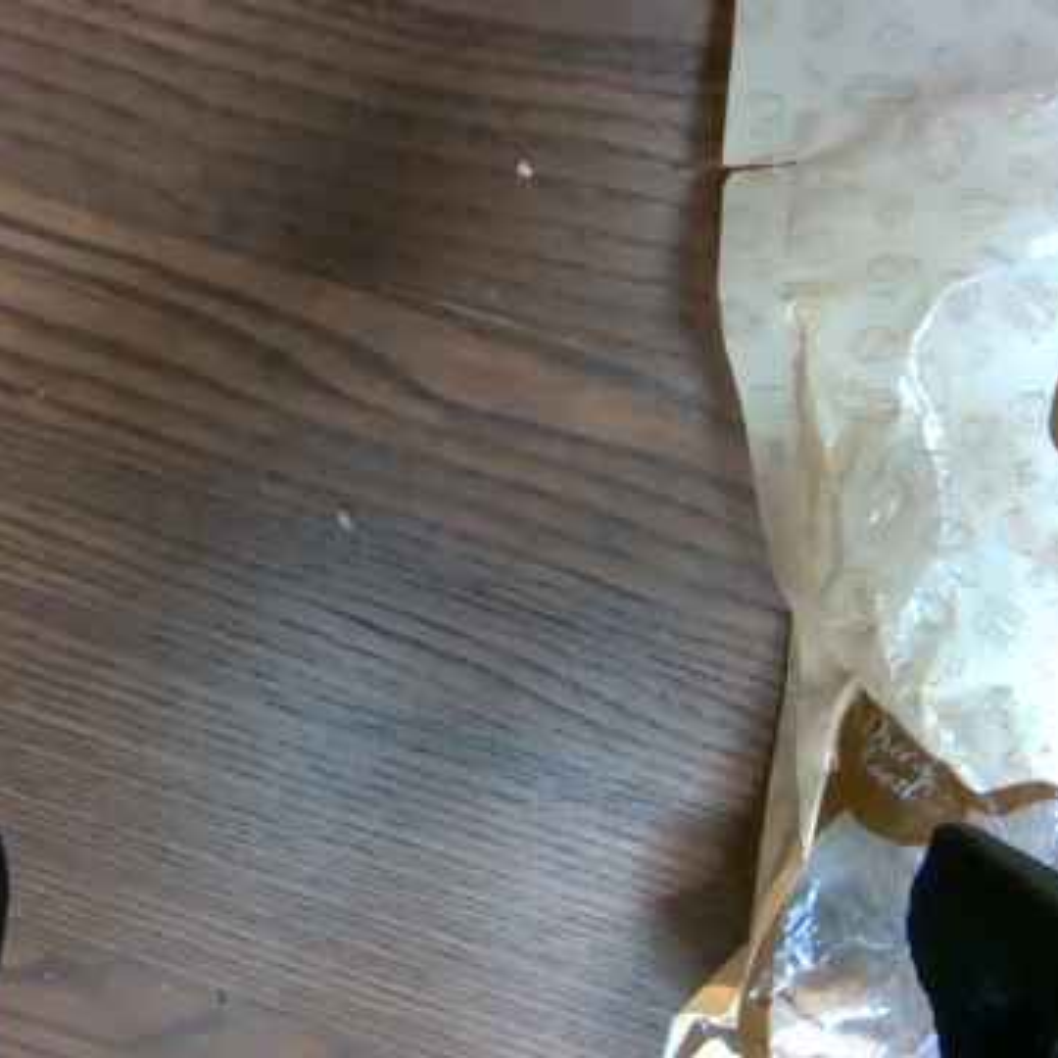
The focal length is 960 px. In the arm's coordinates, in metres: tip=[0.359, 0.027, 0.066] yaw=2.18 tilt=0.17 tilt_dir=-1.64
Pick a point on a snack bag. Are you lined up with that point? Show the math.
Snack bag: pixel (1053, 260)
Going straight down, the gripper lands at: (500, 584)
Gap right in the picture ~ 0.066 m
Gap up in the picture ~ 0.056 m
Picture right, in the arm's axes = (cos(yaw), sin(yaw)) = (cos(2.18), sin(2.18)) = (-0.572, 0.820)
Picture up, in the arm's axes = (-sin(yaw), cos(yaw)) = (-0.820, -0.572)
Move = gap right * picture right + gap up * picture up = 0.066 * (-0.572, 0.820) + 0.056 * (-0.820, -0.572) = (-0.084, 0.022) m
Goal = tip + move = (0.359, 0.027) + (-0.084, 0.022) = (0.275, 0.049) m
Distance to move = sqrt((-0.084)**2 + 0.022**2) = 0.087 m
Lined up (within 0.02 m)? 0.087 >= 0.02, so no
